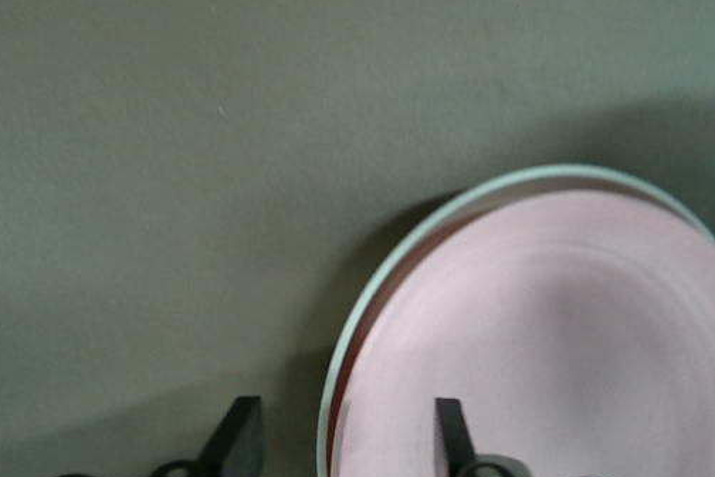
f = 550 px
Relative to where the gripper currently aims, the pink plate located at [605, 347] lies 0.10 m right and 0.02 m up.
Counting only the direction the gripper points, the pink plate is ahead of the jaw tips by 0.05 m.
